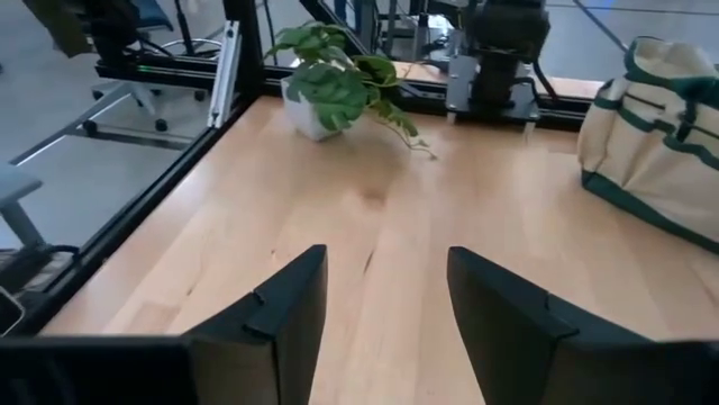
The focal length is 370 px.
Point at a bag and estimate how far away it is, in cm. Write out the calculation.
Location: (647, 153)
Opposite edges: (648, 37), (648, 221)
Size in pixels = 221 - 37 = 184 px
True size ≈ 17.8 cm
Distance from the camera = focal length · true size / size in pixels = 370 · 17.8 / 184 = 35.8 cm
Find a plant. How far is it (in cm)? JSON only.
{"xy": [345, 84], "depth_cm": 38.7}
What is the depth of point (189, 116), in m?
2.167
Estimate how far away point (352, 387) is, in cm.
24.3
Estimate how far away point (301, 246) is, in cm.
33.6
